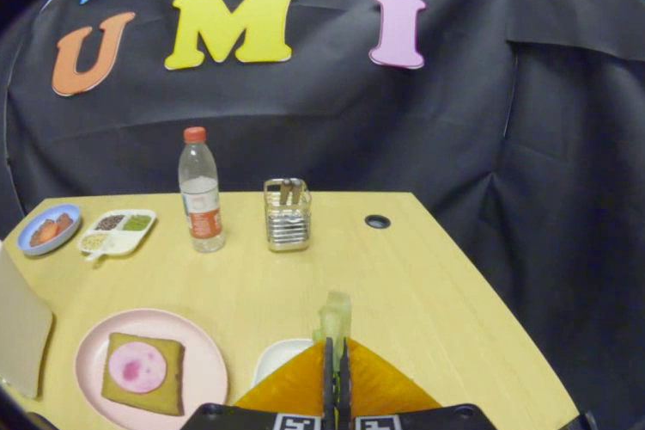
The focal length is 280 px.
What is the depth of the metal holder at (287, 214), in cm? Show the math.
True span ≈ 7.5 cm
Opposite edges: (265, 214), (310, 214)
Apparent span = 310 - 265 = 45 px
Depth = focal length × true span / apparent span = 280 × 7.5 / 45 = 46.7 cm
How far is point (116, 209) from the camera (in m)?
0.501
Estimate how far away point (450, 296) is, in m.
0.416
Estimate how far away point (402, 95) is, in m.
0.722
